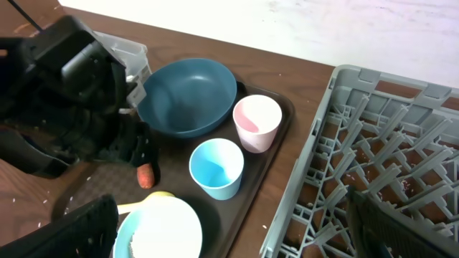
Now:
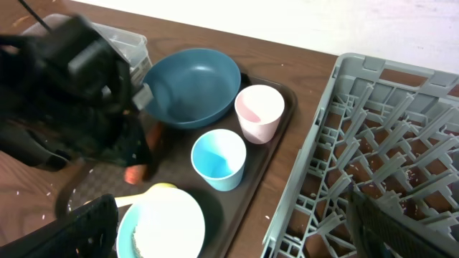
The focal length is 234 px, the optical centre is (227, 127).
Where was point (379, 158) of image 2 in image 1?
[375, 168]
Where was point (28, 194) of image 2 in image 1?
[24, 202]
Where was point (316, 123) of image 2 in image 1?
[313, 133]
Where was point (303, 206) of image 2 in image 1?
[300, 216]
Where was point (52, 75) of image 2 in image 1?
moved
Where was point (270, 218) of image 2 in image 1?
[267, 227]
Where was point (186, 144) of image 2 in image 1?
[184, 153]
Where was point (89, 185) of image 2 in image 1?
[86, 192]
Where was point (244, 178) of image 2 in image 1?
[241, 187]
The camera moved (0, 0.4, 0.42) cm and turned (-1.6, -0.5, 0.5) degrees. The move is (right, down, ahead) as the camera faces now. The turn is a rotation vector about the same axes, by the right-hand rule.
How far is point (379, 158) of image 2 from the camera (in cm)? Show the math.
In image 1: (375, 168)
Lens distortion: small
With the camera's turn undone = (375, 168) rotated by (1.6, 0.5, -0.5) degrees = (378, 160)
Disparity in y = 160 - 158 = 2 px, too small to triangulate
Depth by eye: about 36.9 cm
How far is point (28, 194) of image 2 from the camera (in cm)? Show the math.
In image 1: (24, 202)
Lens distortion: small
With the camera's turn undone = (24, 202) rotated by (1.6, 0.5, -0.5) degrees = (30, 196)
Disparity in x = 30 - 28 = 2 px, too small to triangulate
Depth by eye: about 41.1 cm
